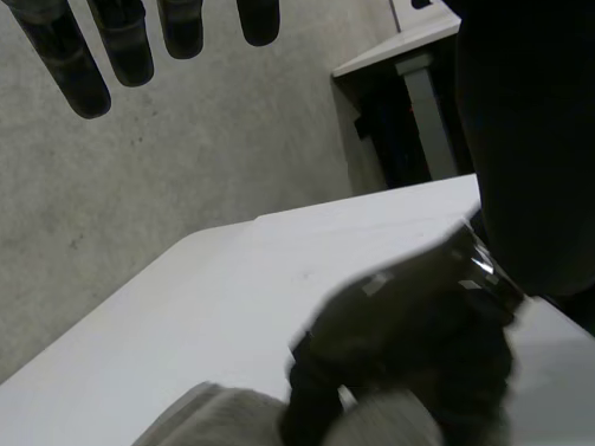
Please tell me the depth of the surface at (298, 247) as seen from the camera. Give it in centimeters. 63.9 centimeters
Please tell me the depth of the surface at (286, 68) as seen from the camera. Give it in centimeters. 140.7 centimeters
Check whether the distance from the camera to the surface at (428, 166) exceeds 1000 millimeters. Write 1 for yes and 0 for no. 1
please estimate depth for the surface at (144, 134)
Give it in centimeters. 88.5 centimeters
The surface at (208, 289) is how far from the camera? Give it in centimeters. 62.6 centimeters
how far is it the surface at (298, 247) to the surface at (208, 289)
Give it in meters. 0.135 meters
